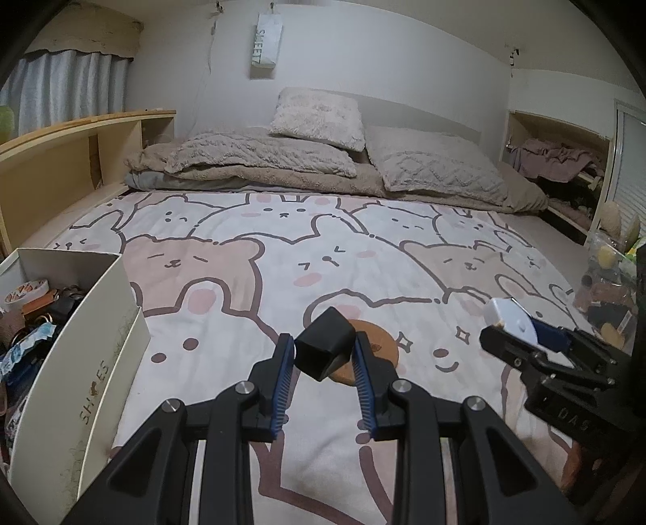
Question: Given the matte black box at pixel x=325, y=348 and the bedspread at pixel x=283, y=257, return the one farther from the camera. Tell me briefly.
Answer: The bedspread.

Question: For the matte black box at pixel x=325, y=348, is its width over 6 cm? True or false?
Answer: false

